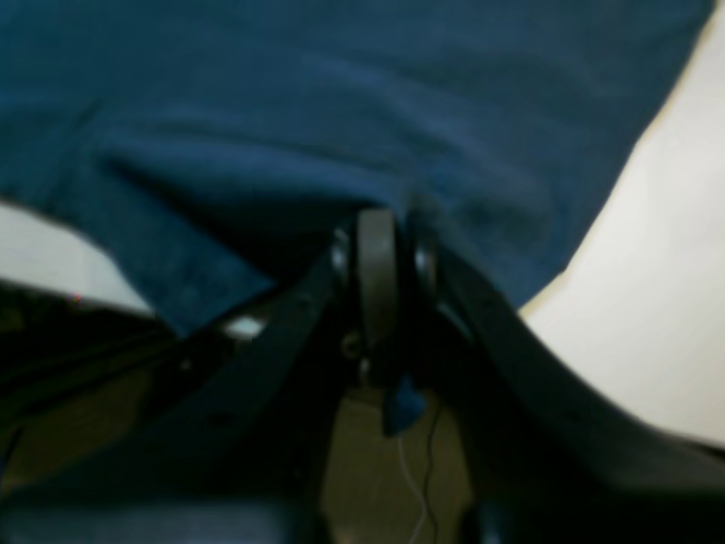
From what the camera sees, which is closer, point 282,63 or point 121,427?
point 282,63

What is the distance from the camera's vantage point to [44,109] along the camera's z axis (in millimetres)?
167

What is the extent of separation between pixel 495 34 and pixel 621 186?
0.318 ft

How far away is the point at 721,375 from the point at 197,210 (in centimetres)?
26.8

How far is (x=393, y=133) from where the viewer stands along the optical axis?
0.175 meters

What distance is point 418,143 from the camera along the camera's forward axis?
176mm

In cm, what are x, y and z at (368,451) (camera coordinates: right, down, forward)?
(1.5, 39.9, 92.2)

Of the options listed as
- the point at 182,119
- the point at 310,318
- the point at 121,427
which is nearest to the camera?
the point at 310,318

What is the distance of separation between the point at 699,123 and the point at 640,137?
0.038 metres

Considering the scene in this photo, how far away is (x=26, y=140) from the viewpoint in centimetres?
16.7

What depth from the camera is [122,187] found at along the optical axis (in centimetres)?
16.6

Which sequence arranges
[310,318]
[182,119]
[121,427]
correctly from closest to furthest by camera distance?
[310,318] < [182,119] < [121,427]

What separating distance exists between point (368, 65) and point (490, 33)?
0.058 m

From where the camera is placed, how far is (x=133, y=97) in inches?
6.76

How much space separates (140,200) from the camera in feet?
0.544

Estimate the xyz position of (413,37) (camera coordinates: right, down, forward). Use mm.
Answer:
(23, -103, 180)

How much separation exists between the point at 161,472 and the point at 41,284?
0.169 meters

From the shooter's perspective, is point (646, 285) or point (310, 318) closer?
point (310, 318)

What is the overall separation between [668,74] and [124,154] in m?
0.252

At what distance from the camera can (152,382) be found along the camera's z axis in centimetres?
88.9

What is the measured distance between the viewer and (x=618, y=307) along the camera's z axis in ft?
0.651

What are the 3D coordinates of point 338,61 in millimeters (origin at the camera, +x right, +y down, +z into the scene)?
(-10, -89, 177)

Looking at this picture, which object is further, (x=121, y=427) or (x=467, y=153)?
(x=121, y=427)
